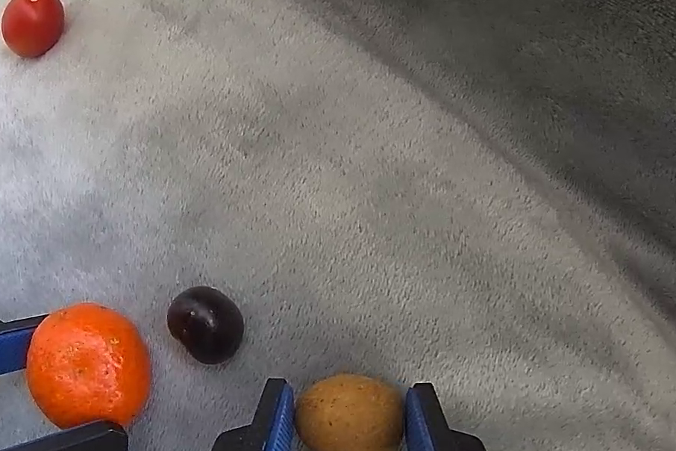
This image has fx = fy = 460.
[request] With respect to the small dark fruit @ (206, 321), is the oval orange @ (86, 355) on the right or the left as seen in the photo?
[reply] Left.
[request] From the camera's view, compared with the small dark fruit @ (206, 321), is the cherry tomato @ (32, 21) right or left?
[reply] Left.
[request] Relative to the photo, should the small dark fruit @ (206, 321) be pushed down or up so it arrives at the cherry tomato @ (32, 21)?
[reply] Up.
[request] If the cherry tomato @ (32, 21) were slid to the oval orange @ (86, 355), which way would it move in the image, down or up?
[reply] Down.
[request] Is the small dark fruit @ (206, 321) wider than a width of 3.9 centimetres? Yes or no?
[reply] No.
